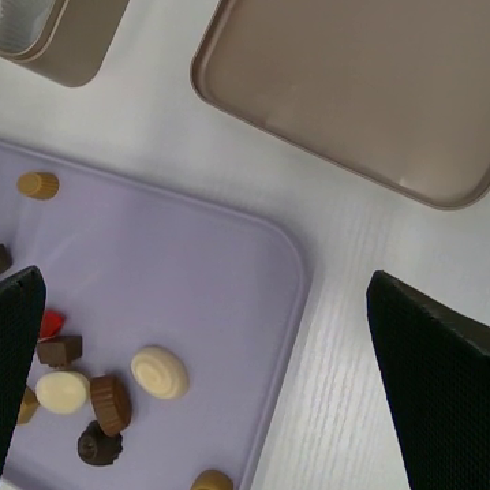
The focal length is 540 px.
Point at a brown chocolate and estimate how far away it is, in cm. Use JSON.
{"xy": [109, 396], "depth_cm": 32.2}
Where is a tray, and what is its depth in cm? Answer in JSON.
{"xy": [392, 30], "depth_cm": 30.0}
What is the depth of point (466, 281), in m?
0.278
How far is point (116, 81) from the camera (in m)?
0.361
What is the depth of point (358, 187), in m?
0.301
